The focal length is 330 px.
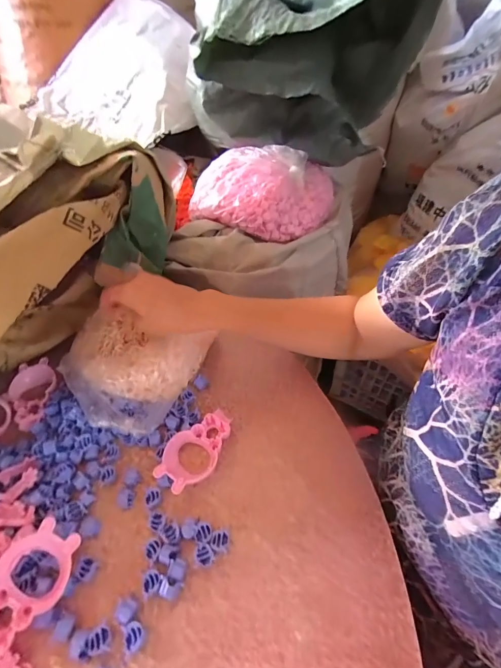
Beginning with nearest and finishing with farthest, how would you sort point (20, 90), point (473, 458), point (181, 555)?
point (473, 458) < point (181, 555) < point (20, 90)

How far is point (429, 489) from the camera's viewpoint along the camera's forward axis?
27.7 centimetres

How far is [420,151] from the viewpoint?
0.939 metres

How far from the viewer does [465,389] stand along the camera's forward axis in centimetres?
23.1

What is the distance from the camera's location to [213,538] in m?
0.333

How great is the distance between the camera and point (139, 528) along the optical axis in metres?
0.353

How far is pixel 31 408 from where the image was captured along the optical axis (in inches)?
17.49

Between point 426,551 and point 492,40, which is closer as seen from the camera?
point 426,551

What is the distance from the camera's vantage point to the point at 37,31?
98.0cm

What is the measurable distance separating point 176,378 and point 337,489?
23.3cm

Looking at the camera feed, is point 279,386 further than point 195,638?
Yes

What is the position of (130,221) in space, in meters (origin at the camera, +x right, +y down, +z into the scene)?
(-0.175, -0.165, 0.460)

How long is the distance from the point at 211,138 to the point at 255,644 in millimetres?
912

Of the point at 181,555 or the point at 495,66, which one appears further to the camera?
the point at 495,66

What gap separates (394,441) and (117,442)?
0.335m

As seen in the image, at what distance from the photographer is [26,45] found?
0.986 meters

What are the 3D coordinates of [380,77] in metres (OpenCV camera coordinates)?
(0.255, -0.507, 0.624)

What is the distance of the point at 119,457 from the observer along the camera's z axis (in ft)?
1.323

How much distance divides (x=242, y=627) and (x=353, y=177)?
1.117 metres

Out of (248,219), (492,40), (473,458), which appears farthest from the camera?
(492,40)

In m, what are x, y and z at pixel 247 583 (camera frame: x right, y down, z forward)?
(-0.004, 0.233, 0.321)

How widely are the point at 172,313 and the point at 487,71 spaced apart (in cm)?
96.4

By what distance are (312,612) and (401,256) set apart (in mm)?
333
